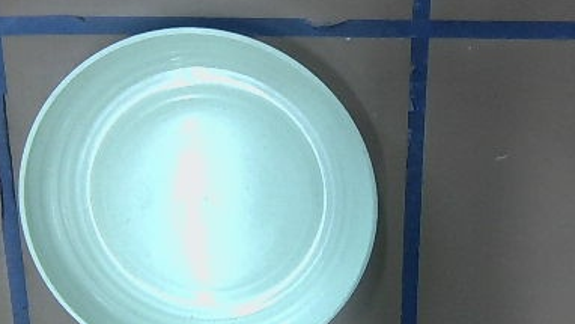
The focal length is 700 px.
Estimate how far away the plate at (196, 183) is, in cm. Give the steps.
Real span ~ 19.9 cm
Edge pixels: (23, 158), (374, 237)
Apparent span = sqrt((374 - 23)**2 + (237 - 158)**2) = 360 px
Distance = focal length * real span / apparent span = 700 * 19.9 / 360 = 38.7 cm
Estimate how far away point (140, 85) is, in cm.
39.0
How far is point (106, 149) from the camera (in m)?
0.401
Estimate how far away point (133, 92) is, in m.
0.391
